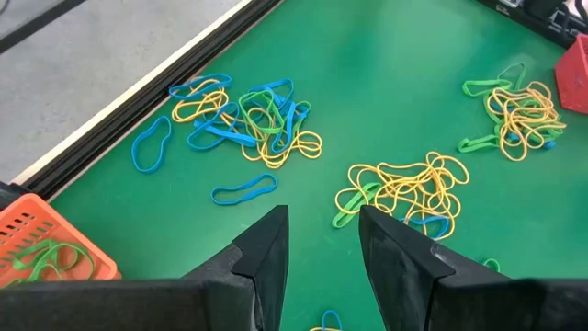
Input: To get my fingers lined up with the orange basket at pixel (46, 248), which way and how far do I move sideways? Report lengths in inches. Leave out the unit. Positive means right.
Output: -10.1
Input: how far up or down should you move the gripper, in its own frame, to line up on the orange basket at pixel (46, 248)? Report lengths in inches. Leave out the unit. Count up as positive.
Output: -4.6
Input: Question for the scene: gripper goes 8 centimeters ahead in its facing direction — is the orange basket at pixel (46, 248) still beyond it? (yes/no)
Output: Yes.
